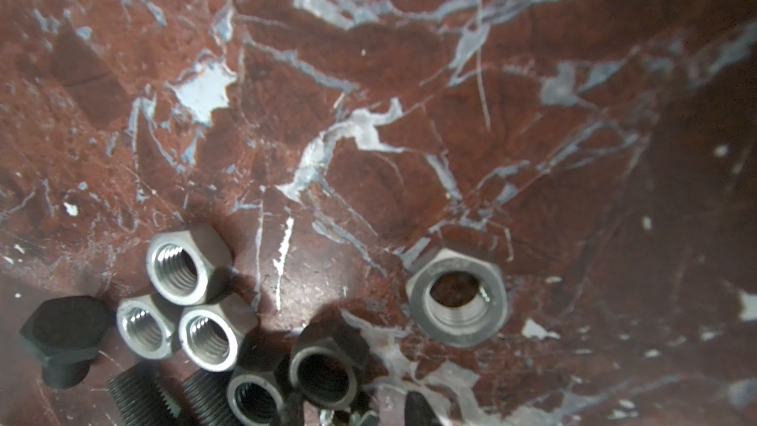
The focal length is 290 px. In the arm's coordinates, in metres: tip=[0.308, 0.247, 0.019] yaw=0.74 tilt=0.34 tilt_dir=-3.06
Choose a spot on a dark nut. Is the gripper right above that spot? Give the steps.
Dark nut: pixel (325, 372)
Where the gripper would land: (348, 406)
Offset right in the picture ≈ -0.010 m
Offset up in the picture ≈ 0.007 m
Picture right, in the arm's axes = (cos(yaw), sin(yaw)) = (cos(0.74), sin(0.74)) = (0.738, 0.674)
Picture up, in the arm's axes = (-sin(yaw), cos(yaw)) = (-0.674, 0.738)
Move = offset right × picture right + offset up × picture up = -0.010 × (0.738, 0.674) + 0.007 × (-0.674, 0.738) = (-0.012, -0.002) m
Target = tip + move = (0.308, 0.247) + (-0.012, -0.002) = (0.296, 0.245) m
Length of the move = √((-0.012)² + (-0.002)²) = 0.012 m
Lined up (within 0.02 m)? 0.012 < 0.02, so yes
